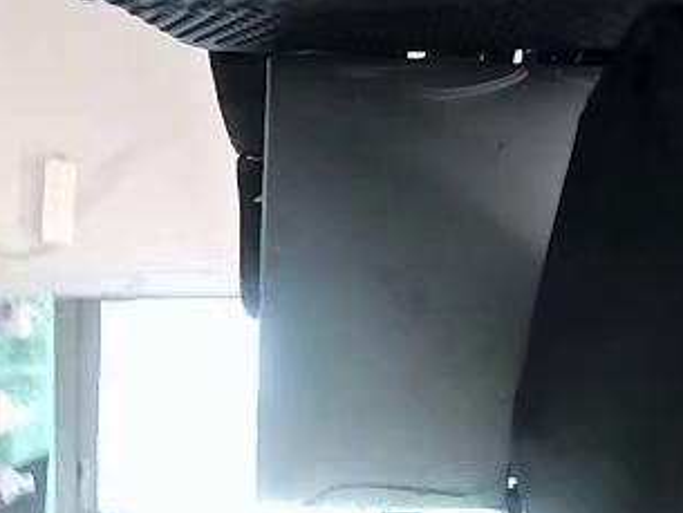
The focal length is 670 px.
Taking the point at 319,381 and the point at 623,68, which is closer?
the point at 623,68

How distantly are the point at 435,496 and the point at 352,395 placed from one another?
0.059 ft

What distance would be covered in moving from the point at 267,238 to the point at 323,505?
0.130 feet

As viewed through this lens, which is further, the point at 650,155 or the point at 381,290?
the point at 381,290

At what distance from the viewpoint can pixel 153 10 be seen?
0.228 ft

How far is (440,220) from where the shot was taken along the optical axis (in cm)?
8.1

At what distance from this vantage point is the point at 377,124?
82mm

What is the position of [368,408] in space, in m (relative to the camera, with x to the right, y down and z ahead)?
(0.004, 0.020, 0.088)

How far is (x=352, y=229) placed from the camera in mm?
84

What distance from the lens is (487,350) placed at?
0.08 m

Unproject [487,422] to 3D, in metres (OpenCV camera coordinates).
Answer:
(0.019, 0.021, 0.084)

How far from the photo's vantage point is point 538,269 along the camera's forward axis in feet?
0.25

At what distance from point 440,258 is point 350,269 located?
0.01m

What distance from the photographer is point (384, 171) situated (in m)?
0.08

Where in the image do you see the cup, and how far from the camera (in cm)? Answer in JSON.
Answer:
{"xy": [397, 278], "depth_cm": 8.3}

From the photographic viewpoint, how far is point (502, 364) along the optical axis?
0.08m
